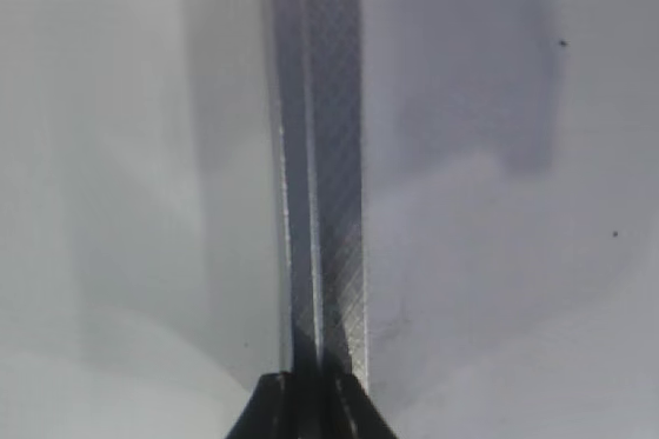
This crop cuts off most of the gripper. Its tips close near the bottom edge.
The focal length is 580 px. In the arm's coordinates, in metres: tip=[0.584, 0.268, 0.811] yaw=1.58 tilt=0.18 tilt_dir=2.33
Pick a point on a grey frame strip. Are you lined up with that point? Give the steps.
Grey frame strip: at (324, 190)
Going straight down, the gripper lands at: (304, 408)
Offset right in the image ≈ 0.002 m
Offset up in the image ≈ 0.050 m
Image right, in the arm's axes = (cos(yaw), sin(yaw)) = (cos(1.58), sin(1.58)) = (-0.009, 1.000)
Image up, in the arm's axes = (-sin(yaw), cos(yaw)) = (-1.000, -0.009)
Move = offset right × image right + offset up × image up = 0.002 × (-0.009, 1.000) + 0.050 × (-1.000, -0.009) = (-0.050, 0.002) m
Goal = tip + move = (0.584, 0.268) + (-0.050, 0.002) = (0.534, 0.270) m
Length of the move = √((-0.050)² + 0.002²) = 0.050 m
Lined up (within 0.02 m)? 0.050 ≥ 0.02, so no
